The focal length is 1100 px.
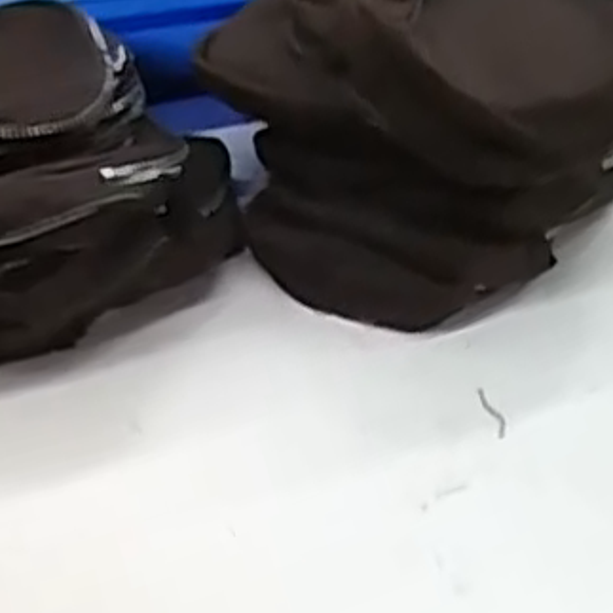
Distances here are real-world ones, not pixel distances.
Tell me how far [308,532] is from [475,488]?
2.70 inches

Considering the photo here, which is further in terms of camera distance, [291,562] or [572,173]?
[572,173]

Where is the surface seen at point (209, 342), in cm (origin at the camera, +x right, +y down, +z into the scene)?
(-4.0, 1.5, 46.3)

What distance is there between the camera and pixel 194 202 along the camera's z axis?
0.502m

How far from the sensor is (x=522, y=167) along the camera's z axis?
0.479 metres

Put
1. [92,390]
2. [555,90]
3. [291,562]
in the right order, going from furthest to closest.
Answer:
[555,90] → [92,390] → [291,562]

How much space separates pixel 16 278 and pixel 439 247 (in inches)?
6.90

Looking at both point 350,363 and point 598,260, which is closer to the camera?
point 350,363

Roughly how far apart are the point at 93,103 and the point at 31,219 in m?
0.075

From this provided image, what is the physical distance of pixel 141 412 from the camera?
421 millimetres

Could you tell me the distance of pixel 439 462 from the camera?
41.4 cm

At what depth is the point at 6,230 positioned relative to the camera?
0.411m

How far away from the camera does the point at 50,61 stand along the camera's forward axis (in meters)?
0.494

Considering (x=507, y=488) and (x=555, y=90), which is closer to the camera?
(x=507, y=488)

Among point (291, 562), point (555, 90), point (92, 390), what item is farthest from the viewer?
point (555, 90)

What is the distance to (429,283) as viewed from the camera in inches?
18.62

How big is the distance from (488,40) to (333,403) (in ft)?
0.602

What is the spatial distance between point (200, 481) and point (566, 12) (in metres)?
0.274

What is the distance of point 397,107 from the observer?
47.6 cm

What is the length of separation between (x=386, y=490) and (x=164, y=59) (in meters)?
0.322

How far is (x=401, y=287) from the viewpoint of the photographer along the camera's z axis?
479mm

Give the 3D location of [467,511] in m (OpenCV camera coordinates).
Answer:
(0.060, 0.076, 0.399)

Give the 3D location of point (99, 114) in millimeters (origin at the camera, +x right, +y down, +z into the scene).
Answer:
(-86, -79, 474)
